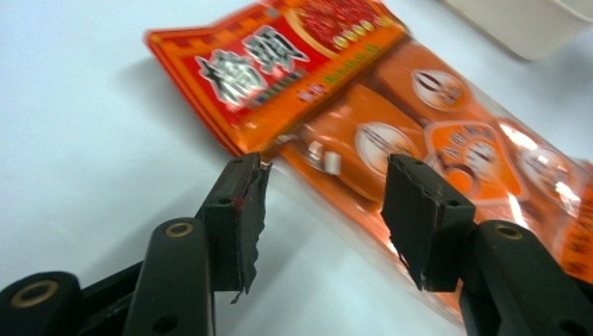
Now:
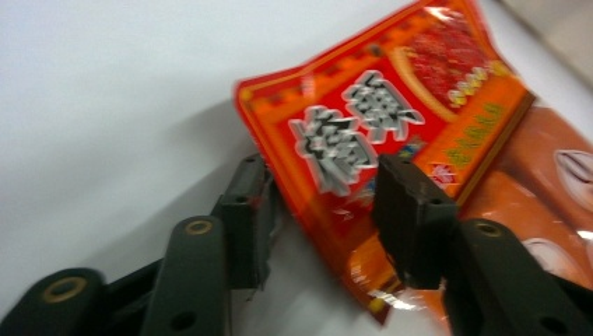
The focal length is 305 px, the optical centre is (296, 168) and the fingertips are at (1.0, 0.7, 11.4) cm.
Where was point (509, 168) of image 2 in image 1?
[372, 84]
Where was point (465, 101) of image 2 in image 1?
[347, 44]
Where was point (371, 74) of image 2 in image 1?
[266, 28]
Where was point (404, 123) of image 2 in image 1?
[292, 60]
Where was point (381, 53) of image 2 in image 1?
[277, 14]
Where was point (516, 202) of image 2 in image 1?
[371, 104]
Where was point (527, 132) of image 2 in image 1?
[393, 60]
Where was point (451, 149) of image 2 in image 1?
[329, 75]
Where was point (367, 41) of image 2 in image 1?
[265, 6]
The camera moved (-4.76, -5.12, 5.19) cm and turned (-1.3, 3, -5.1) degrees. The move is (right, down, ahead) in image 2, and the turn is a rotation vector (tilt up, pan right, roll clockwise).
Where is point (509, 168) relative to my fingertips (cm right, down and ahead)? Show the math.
In image 1: (372, 84)
Lens distortion: small
Without the rotation = (372, 84) rotated by (1.3, -3, 5.1) degrees = (363, 84)
Parallax in x = 363 - 509 = -146 px
Pixels from centre = 363 - 296 = 67 px
Depth = (focal length · move right - pixels from centre · move ahead) / parallax = (305 · (-4.76) - 67 · 5.19) / (-146) = (-1451.8 - 347.73) / (-146) = -1799.53 / (-146) = 12.3 cm
Right of the camera = (x - centre x) · depth / focal length = (509 - 296) · 12.3 / 305 = 8.6 cm
Down from the camera = (y - centre y) · depth / focal length = (168 - 168) · 12.3 / 305 = 0.0 cm
From the fingertips = (right, down, depth) - fingertips = (8.6, 0.0, 12.3) - (1.0, 0.7, 11.4) = (7.6, -0.7, 0.9) cm
Between the fingers? no
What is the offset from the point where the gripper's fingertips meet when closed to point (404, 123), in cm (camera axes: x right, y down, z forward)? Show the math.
In image 1: (292, 60)
Lens distortion: small
Without the rotation = (292, 60) rotated by (1.3, -3, 5.1) degrees = (286, 51)
Parallax in x = 286 - 404 = -118 px
Pixels from centre = 286 - 296 = -10 px
Depth = (focal length · move right - pixels from centre · move ahead) / parallax = (305 · (-4.76) - (-10) · 5.19) / (-118) = (-1451.8 - (-51.9)) / (-118) = -1399.9 / (-118) = 11.9 cm
Right of the camera = (x - centre x) · depth / focal length = (404 - 296) · 11.9 / 305 = 4.2 cm
Down from the camera = (y - centre y) · depth / focal length = (123 - 168) · 11.9 / 305 = -1.8 cm
From the fingertips = (right, down, depth) - fingertips = (4.2, -1.8, 11.9) - (1.0, 0.7, 11.4) = (3.2, -2.5, 0.5) cm
Between the fingers? no
